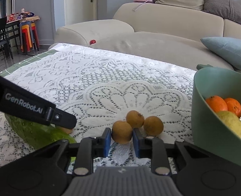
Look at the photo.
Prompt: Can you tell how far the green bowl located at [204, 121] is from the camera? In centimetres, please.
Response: 10.8 centimetres

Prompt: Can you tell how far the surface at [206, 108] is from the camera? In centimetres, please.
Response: 10.1 centimetres

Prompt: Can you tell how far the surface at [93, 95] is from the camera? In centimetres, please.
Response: 25.6 centimetres

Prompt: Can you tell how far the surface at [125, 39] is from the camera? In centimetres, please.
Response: 66.0 centimetres

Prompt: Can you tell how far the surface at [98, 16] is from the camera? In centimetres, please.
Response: 253.0 centimetres

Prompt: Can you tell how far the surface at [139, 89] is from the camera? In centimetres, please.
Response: 27.5 centimetres

